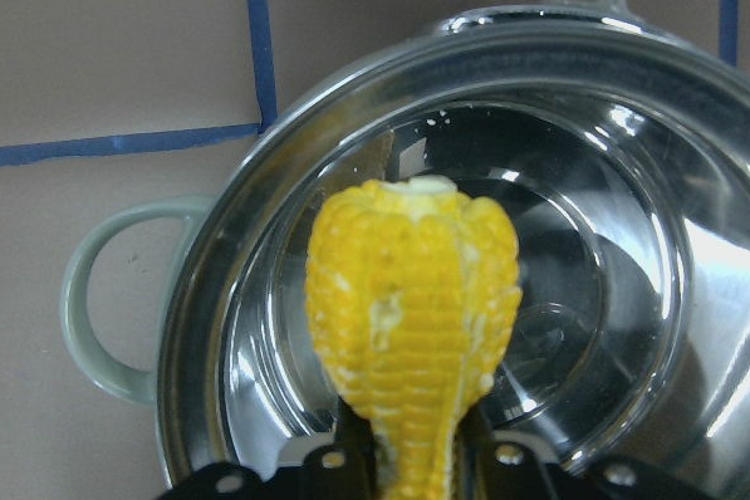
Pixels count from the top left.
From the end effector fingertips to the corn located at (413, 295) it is 1.7 in.
